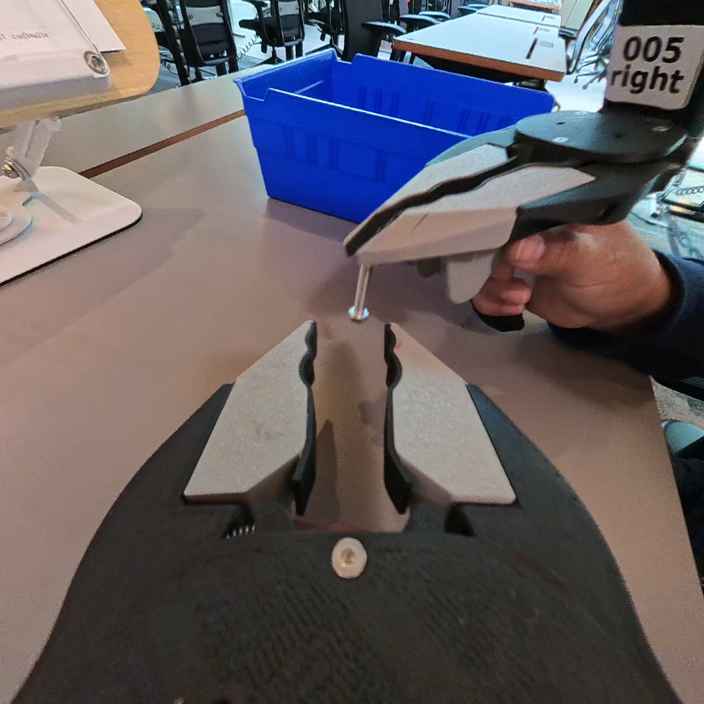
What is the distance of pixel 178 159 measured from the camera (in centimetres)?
38.0

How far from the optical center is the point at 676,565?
0.156 meters

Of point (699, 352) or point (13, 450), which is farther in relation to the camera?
point (699, 352)

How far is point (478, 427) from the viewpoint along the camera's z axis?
0.261ft

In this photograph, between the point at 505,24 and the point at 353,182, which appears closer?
the point at 353,182

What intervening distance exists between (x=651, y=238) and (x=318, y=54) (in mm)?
2564

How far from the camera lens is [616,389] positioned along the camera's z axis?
223mm

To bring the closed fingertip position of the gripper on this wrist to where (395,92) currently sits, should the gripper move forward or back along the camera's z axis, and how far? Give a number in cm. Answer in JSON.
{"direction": "forward", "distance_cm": 23.0}

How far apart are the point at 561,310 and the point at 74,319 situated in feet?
1.140

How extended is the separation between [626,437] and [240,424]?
9.81 inches

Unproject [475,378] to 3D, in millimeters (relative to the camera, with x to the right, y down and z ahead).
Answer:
(91, 20, 217)

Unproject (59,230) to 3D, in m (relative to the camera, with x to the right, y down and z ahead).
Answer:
(-0.265, -0.111, 0.268)

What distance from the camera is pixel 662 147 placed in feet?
0.401

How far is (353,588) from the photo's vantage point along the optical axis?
46mm

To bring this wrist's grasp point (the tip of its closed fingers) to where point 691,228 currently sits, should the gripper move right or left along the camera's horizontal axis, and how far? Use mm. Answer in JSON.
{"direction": "right", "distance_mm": 2399}

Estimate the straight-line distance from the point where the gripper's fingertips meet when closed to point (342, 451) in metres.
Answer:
0.078

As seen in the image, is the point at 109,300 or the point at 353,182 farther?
the point at 353,182

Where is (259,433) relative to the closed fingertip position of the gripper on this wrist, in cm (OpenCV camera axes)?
(-2.4, 3.6, -7.5)

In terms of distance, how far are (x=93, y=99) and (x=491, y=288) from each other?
0.307m

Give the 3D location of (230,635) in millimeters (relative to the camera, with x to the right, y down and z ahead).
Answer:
(-17, 40, 42)

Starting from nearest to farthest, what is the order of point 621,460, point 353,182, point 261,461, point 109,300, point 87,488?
point 261,461 < point 87,488 < point 621,460 < point 109,300 < point 353,182

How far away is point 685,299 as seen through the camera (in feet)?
0.615

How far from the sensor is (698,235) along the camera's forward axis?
2.026m

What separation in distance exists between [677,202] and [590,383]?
3228 millimetres

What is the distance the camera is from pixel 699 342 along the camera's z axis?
197 mm

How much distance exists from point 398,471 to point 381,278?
22.9cm

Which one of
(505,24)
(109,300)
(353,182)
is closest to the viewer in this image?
(109,300)
